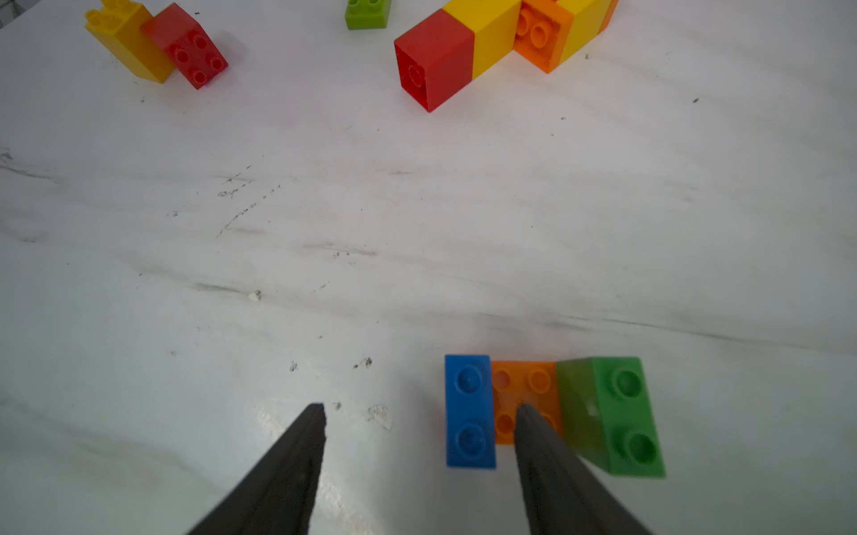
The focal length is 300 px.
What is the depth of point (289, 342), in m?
0.159
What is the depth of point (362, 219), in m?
0.178
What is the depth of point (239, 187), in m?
0.196
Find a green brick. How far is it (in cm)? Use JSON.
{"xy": [608, 422], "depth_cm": 8.9}
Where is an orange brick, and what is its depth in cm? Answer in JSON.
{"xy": [542, 19], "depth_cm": 18.6}
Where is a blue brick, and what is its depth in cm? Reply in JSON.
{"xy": [468, 393], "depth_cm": 9.8}
